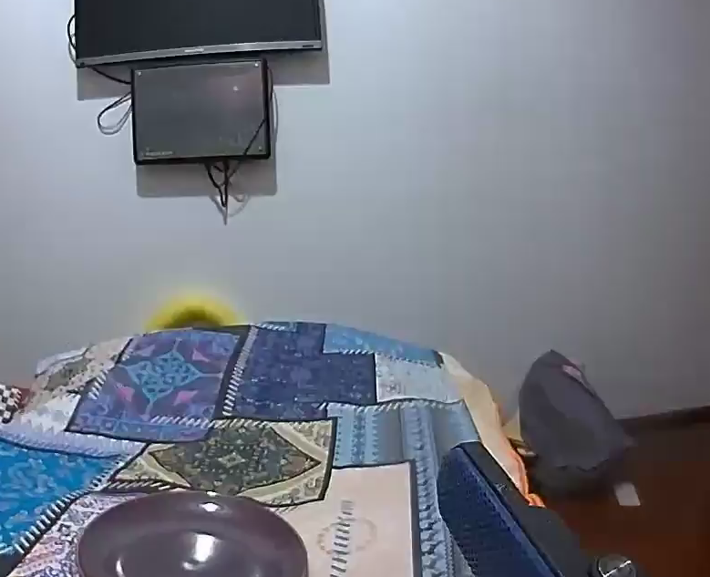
- point [6, 95] depth from viewpoint: 146 centimetres
- depth of point [616, 38]: 167 centimetres
- nearer item, point [206, 281] vs point [334, 437]: point [334, 437]
- depth order point [397, 181] vs point [231, 345] - farther: point [397, 181]
